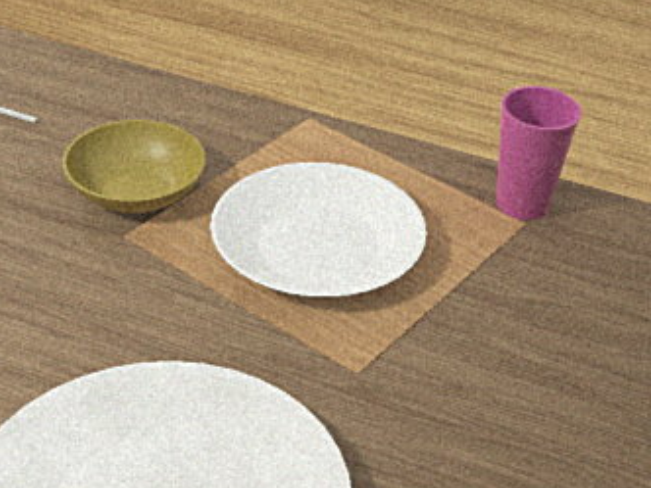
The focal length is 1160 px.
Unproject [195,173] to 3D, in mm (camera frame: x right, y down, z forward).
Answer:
(-116, -63, 1047)

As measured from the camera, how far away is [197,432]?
0.835 m

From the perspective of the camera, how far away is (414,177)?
109.5 centimetres

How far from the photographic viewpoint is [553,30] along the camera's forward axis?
2.640 m

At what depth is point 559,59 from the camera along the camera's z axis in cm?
253.9

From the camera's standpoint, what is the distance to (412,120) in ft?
7.619

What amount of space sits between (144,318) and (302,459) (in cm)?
20.1

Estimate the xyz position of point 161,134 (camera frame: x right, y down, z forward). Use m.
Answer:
(-0.150, -0.100, 1.082)

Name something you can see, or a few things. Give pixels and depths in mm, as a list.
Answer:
- cup (534, 147): 993 mm
- bowl (134, 165): 1081 mm
- plate (318, 230): 1020 mm

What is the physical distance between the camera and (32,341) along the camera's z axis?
90.6 cm

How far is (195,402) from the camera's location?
84.7cm

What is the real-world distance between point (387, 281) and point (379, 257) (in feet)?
0.182

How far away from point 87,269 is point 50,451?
0.676 feet

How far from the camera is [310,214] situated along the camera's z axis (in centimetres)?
103.7
